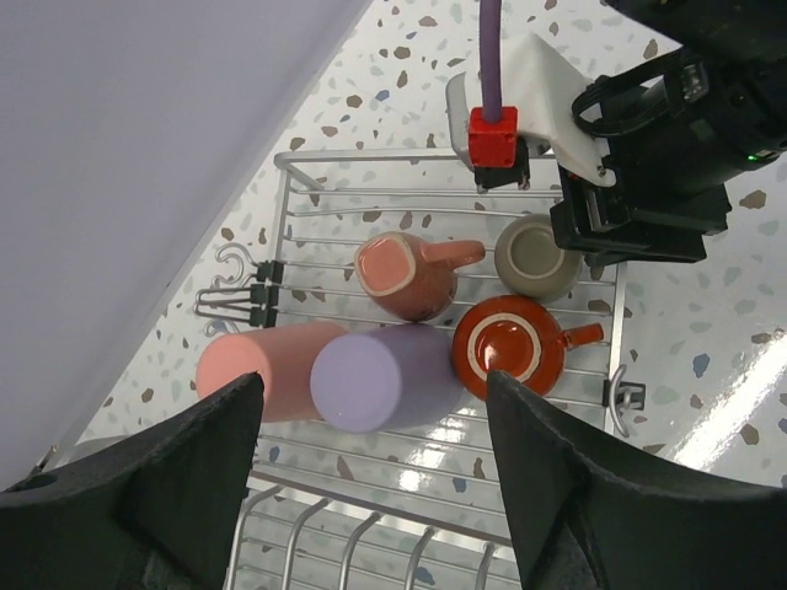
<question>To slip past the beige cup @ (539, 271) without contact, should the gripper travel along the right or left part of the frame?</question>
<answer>Left.</answer>
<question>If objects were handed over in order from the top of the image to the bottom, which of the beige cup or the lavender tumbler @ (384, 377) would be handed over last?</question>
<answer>The lavender tumbler.</answer>
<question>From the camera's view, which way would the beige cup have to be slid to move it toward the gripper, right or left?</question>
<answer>Left.</answer>
